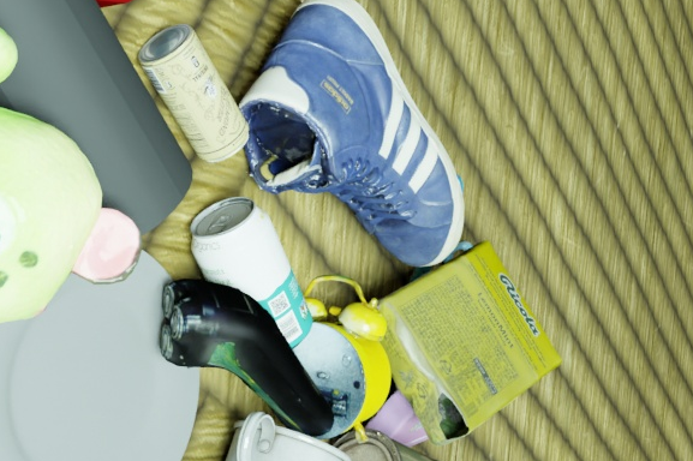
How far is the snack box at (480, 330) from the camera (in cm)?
85.5
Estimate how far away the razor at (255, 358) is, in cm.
70.0
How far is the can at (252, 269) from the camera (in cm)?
72.6
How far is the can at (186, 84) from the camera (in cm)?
68.4
